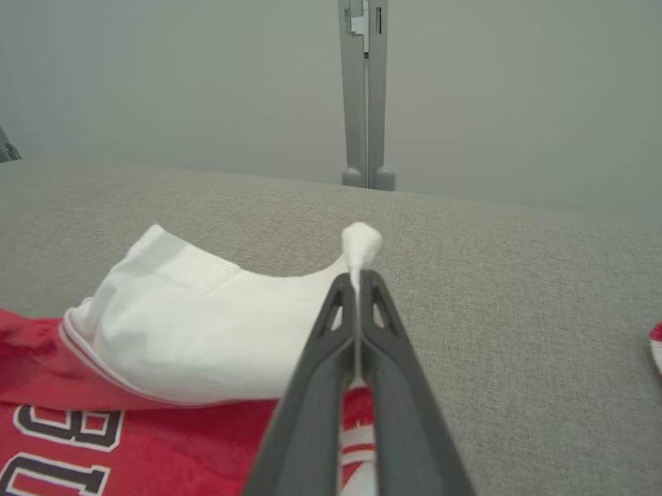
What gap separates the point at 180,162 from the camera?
0.856 metres

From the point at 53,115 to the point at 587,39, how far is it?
112.1cm

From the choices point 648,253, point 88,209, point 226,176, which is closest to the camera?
point 648,253

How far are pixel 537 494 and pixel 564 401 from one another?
53 millimetres

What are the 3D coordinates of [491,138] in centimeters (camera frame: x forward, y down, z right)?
(60.9, -18.6, 27.4)

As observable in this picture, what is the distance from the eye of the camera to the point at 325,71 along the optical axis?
0.624 m

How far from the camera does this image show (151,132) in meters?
0.834

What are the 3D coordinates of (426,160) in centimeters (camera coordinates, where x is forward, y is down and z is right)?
(67.8, -16.3, 18.1)

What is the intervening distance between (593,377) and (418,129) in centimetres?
53.2

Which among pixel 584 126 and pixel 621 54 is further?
pixel 584 126

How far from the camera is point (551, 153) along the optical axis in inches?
23.11

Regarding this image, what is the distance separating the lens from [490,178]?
653mm

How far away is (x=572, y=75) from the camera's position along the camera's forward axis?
512 mm

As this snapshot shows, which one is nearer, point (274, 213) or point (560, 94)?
point (274, 213)

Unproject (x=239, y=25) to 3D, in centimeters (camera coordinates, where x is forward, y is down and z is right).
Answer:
(62.0, -37.7, -15.4)

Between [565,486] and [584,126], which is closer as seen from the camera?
[565,486]

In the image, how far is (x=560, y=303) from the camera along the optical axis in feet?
0.784

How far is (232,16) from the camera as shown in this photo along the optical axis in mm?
614

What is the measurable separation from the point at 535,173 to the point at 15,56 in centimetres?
113.4

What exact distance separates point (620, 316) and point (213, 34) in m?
0.713

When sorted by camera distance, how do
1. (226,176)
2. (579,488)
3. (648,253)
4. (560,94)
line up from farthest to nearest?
1. (560,94)
2. (226,176)
3. (648,253)
4. (579,488)

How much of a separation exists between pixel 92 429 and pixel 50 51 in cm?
92.6

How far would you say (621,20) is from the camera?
1.493 ft
